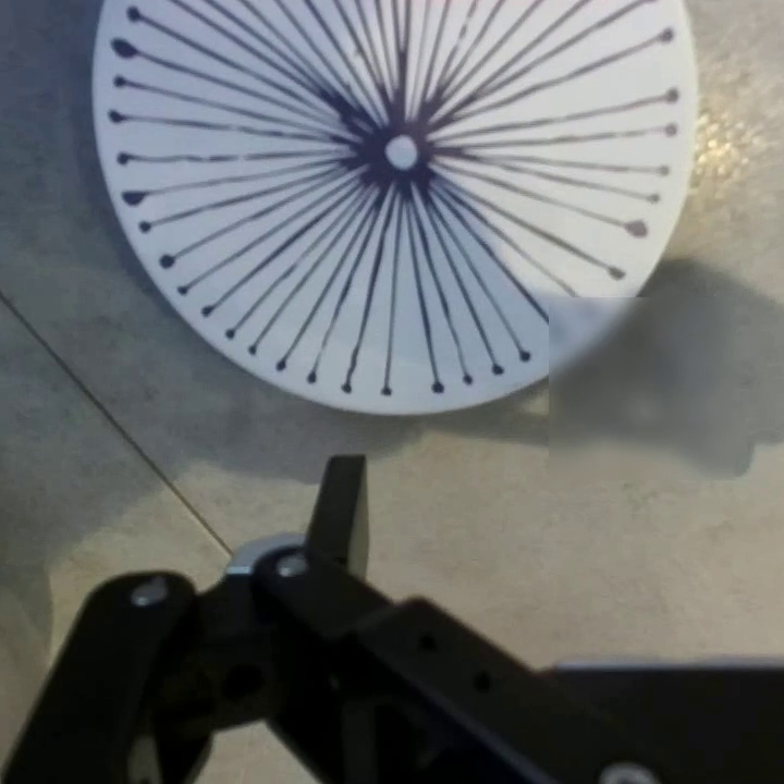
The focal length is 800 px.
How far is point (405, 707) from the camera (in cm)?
8.6
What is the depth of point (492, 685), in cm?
8.4
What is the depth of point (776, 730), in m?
0.086
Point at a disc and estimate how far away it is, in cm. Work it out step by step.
Location: (395, 164)
Edges: (115, 206), (681, 206)
Span in pixels = 681 - 115 = 566 px
Real span ≈ 10.1 cm
Distance from the camera = focal length · real span / span in pixels = 800 · 10.1 / 566 = 14.3 cm
